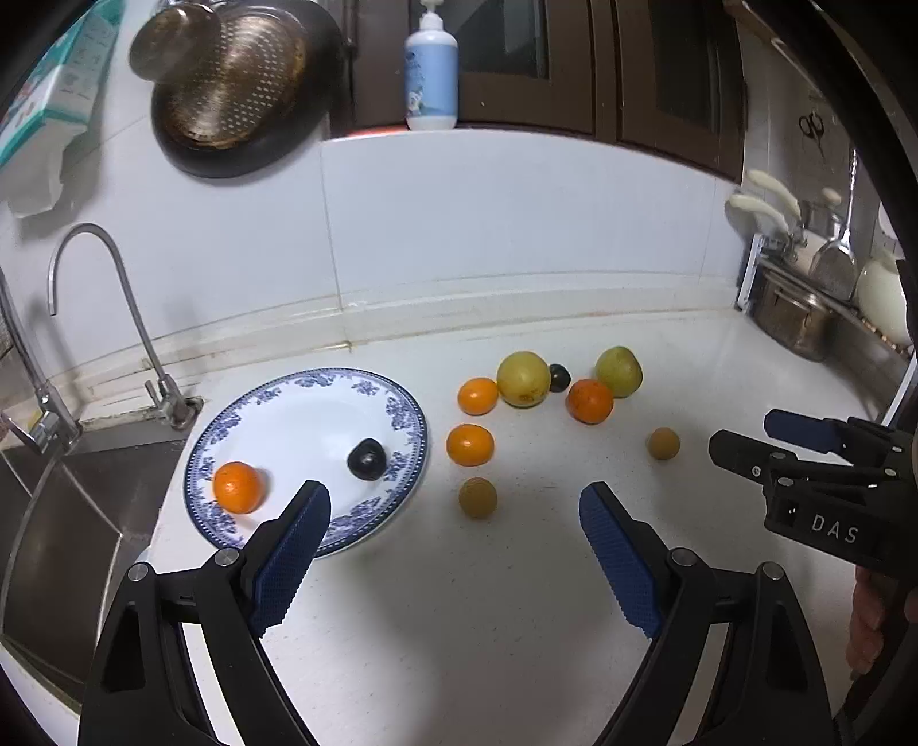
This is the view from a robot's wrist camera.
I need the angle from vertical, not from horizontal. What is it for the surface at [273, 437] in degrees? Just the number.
89

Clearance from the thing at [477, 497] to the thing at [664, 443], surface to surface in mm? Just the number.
139

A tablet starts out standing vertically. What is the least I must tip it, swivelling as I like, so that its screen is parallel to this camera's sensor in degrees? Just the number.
34

